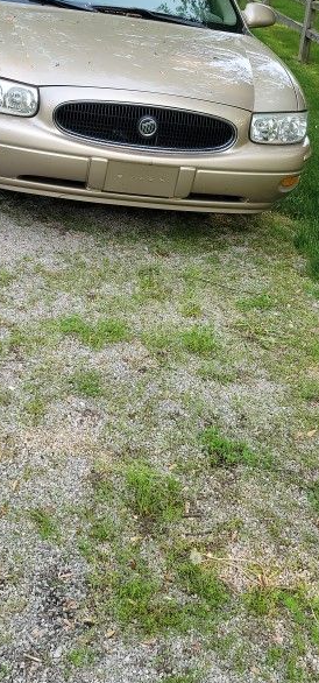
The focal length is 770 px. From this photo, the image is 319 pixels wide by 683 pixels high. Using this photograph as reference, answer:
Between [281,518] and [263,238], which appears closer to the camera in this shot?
[281,518]

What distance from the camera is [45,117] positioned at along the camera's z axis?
3.78 meters

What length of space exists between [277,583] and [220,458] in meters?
0.57

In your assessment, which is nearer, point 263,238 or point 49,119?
point 49,119

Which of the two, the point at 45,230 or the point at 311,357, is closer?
the point at 311,357

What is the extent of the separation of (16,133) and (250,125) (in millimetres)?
1234

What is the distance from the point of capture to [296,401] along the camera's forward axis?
3240mm

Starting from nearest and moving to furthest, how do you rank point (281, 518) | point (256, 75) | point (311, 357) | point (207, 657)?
1. point (207, 657)
2. point (281, 518)
3. point (311, 357)
4. point (256, 75)

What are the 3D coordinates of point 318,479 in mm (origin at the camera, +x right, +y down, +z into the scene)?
(564, 487, 2812)

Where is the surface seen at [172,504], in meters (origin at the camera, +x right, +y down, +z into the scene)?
(0.04, 0.53, 2.59)

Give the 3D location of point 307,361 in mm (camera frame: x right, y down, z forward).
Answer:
(674, 89, 3547)

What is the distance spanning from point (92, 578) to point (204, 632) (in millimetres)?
347

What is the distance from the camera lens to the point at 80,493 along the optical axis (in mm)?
2573

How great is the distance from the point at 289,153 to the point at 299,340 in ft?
3.68

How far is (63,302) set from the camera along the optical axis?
3694mm

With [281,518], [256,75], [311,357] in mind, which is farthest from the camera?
[256,75]

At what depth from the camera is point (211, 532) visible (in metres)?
2.51

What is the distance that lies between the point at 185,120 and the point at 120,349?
1.30 metres

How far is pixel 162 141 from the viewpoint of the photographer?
3917 mm

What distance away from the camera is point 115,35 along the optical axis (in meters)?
4.23

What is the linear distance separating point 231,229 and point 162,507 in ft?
8.72

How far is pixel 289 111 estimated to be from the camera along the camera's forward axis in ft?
13.7

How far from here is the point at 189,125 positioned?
3.91 meters
